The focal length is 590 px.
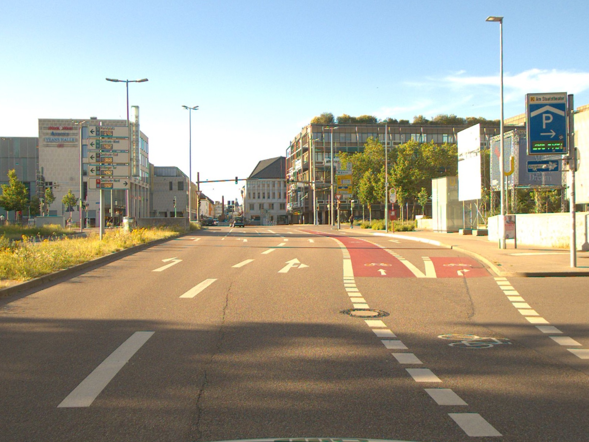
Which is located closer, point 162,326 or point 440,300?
point 162,326

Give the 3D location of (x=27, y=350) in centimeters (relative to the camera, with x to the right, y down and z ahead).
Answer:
(-297, 137, 659)

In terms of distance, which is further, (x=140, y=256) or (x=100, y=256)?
(x=140, y=256)

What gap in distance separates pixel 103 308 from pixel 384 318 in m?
4.41

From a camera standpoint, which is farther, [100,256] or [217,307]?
[100,256]

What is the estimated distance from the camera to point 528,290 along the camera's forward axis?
38.1 feet

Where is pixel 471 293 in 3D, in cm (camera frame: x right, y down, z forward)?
(342, 133, 1150)

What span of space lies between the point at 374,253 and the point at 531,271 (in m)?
8.61

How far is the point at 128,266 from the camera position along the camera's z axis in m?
16.3

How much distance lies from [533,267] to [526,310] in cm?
576

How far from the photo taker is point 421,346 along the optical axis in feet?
23.1

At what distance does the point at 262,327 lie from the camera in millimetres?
8090

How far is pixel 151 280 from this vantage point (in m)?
13.2

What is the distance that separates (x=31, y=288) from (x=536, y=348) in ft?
30.4

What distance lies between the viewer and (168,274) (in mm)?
14404

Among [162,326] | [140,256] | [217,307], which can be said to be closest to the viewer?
[162,326]

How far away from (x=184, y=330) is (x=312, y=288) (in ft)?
15.6

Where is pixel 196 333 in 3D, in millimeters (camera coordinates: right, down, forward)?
(-1259, 1376, 7598)

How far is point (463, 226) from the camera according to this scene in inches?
1641

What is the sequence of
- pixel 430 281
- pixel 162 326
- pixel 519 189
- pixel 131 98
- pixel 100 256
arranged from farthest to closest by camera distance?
pixel 519 189, pixel 131 98, pixel 100 256, pixel 430 281, pixel 162 326

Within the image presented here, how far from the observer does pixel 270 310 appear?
30.9 ft

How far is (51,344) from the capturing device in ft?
22.5

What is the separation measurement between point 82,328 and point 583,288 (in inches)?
366
